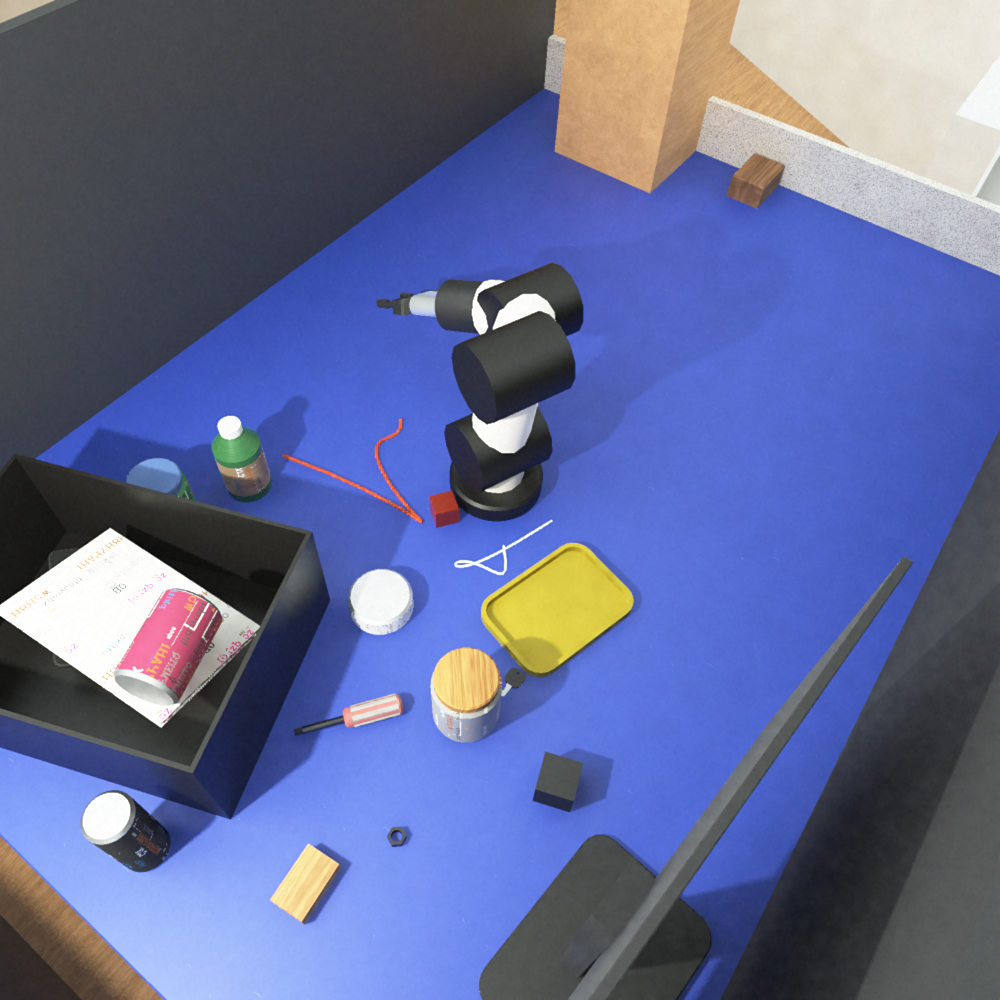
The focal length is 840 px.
Query: Quick one: depth of the spot at (x=184, y=759)? I need it in centimeters.
Result: 100.7 centimetres.
Query: If I drew a straight line from the tray at pixel (x=556, y=609) to the bottle at pixel (x=241, y=461), how long would it be? I need it in centimeters.
Result: 47.7 centimetres.
Query: how far apart the spot at (x=229, y=611) and the block at pixel (x=306, y=884)
I need it in centimeters.
Result: 32.8 centimetres.
